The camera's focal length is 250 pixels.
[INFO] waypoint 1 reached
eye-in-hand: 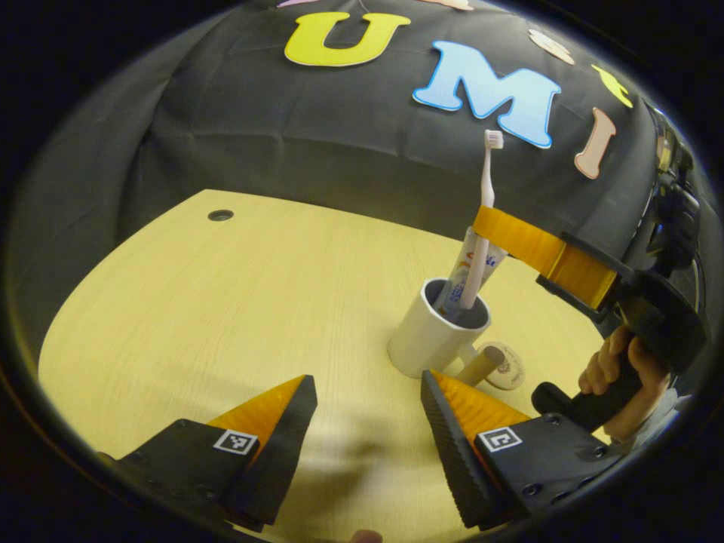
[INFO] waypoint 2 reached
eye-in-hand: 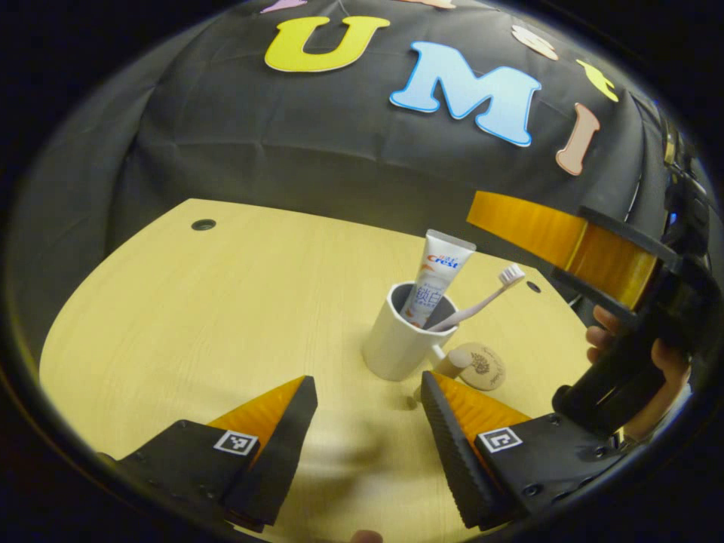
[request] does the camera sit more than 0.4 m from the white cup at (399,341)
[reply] no
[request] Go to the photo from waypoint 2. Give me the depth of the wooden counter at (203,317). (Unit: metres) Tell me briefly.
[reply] Approximately 0.253 m.
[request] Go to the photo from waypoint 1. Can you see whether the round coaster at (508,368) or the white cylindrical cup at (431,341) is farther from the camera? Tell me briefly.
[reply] I'd go with the round coaster.
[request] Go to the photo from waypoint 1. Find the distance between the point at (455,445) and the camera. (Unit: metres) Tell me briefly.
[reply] 0.065 m from the camera.
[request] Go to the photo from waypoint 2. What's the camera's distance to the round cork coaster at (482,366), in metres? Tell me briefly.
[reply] Its depth is about 0.291 m.
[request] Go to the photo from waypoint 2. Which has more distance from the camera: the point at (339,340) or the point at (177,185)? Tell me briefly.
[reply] the point at (177,185)
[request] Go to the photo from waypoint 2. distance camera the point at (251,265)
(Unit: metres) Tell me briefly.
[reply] Its depth is about 0.366 m.
